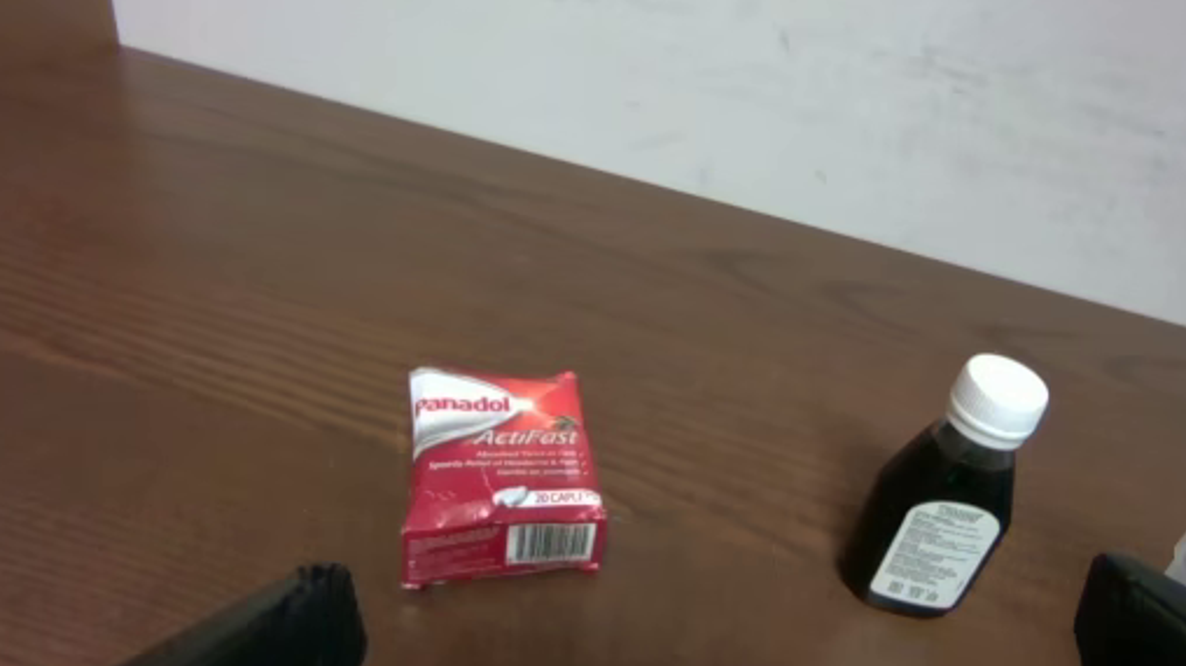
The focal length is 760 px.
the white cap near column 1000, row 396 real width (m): 0.03
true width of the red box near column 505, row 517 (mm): 64
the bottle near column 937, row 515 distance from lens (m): 0.28
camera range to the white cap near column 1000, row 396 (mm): 255
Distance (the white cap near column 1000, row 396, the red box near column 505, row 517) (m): 0.17
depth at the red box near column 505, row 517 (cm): 26
